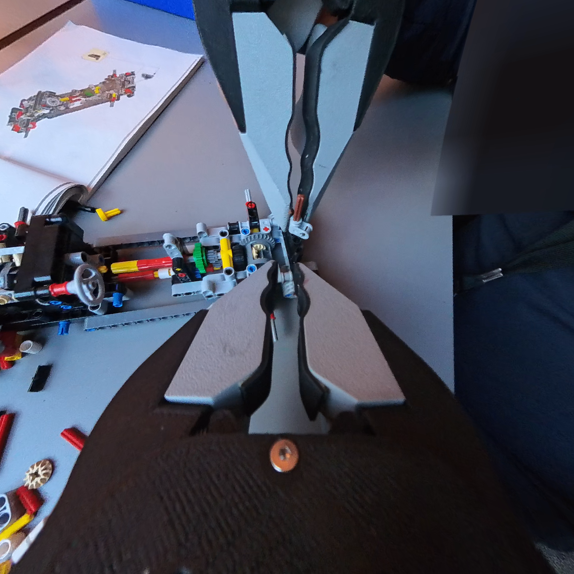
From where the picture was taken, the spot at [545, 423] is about 0.191 m away.
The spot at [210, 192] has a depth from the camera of 0.233 m.
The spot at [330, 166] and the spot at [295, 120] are 0.054 m apart.
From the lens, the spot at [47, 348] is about 0.165 m away.
